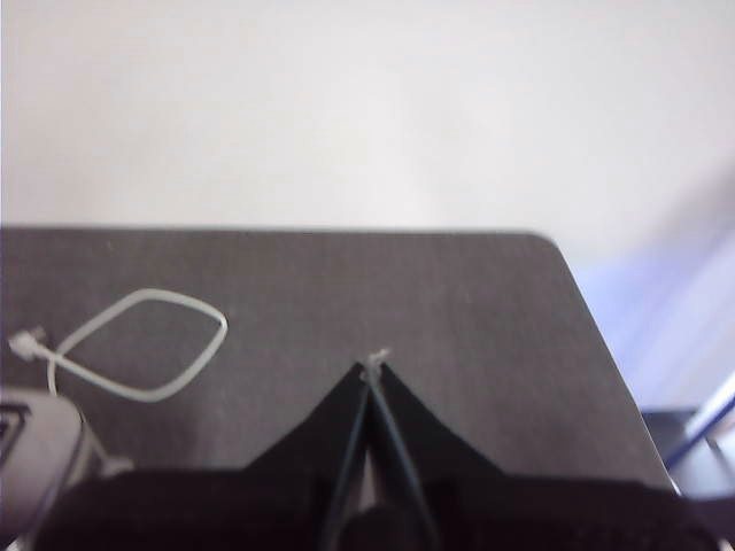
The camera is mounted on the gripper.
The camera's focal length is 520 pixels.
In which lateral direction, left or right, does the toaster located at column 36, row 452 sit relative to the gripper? left
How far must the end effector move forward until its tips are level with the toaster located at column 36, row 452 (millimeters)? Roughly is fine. 207
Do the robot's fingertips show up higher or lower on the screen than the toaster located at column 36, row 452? higher
